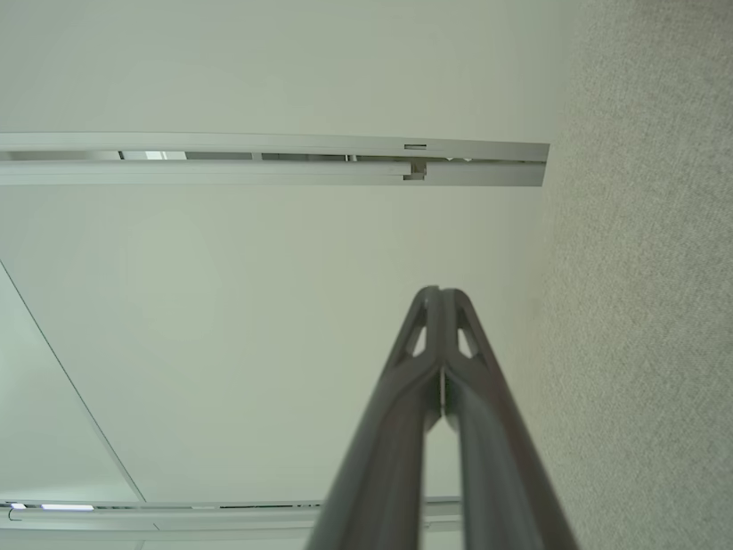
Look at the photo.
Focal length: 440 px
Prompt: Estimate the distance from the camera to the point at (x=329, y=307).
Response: 595mm

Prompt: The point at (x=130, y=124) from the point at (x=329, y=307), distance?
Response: 302mm

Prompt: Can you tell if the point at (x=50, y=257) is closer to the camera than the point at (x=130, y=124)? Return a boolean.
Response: False

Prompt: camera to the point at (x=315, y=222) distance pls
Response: 535mm

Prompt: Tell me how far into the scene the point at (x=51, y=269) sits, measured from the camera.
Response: 617mm

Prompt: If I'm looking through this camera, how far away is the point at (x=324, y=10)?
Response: 427mm

